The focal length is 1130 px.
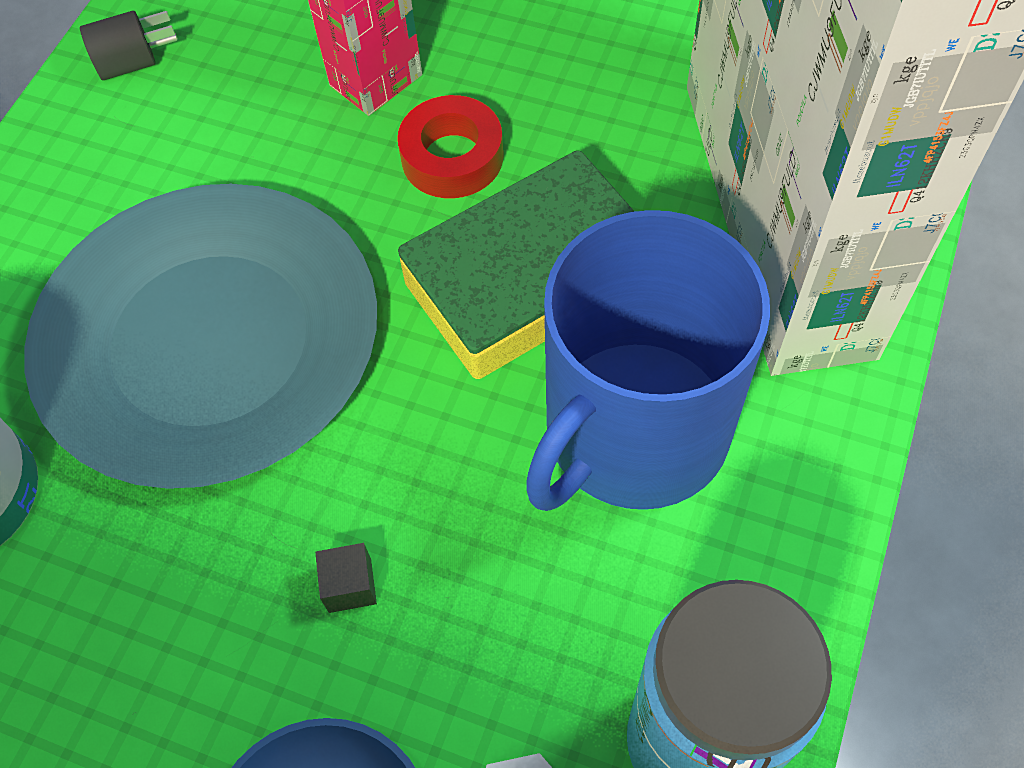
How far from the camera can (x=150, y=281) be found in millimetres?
605

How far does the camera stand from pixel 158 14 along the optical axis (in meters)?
0.67

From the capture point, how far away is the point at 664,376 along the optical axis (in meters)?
0.57

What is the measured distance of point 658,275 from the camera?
51.9cm

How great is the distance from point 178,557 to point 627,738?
0.738 feet

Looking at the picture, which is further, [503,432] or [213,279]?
[213,279]

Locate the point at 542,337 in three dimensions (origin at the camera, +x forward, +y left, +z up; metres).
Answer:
(0.577, -0.016, 0.024)

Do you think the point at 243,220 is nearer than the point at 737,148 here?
No

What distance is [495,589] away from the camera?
523 millimetres

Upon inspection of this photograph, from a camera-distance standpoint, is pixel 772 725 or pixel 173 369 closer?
pixel 772 725

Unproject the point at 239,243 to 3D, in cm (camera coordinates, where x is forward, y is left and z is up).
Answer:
(61.1, 14.7, 7.6)

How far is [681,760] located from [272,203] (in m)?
0.37

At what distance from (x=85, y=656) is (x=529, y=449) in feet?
0.74

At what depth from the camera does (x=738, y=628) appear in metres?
0.37

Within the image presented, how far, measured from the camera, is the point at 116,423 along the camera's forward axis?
1.835 ft

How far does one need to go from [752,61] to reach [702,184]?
113 millimetres

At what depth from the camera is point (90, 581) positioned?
0.53 metres

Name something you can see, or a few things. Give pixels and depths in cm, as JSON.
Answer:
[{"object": "plate", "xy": [200, 336], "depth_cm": 58.8}, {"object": "mug", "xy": [646, 338], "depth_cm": 57.0}]
